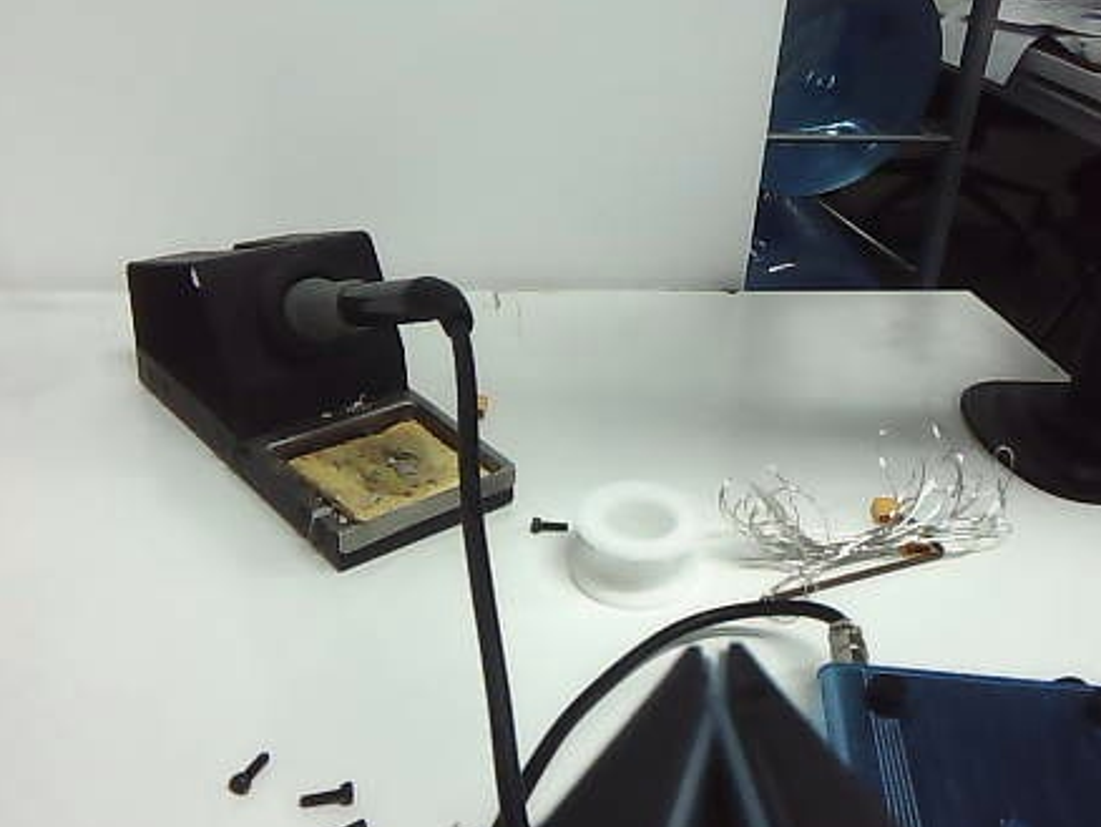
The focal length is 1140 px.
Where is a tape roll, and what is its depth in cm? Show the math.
Pixel: (632, 554)
Endpoints: (571, 544), (695, 544)
Span in pixels = 695 - 571 = 124 px
Physical span: about 4.3 cm
Distance from the camera = focal length * physical span / span in pixels = 1140 * 4.3 / 124 = 39.5 cm
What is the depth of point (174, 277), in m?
0.428
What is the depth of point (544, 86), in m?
0.614
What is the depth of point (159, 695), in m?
0.329
